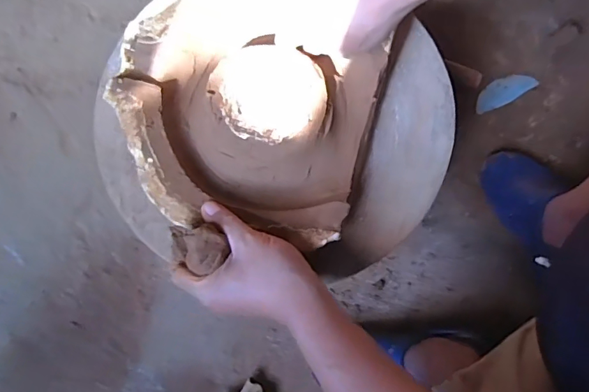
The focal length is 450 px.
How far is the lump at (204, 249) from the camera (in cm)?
39.5
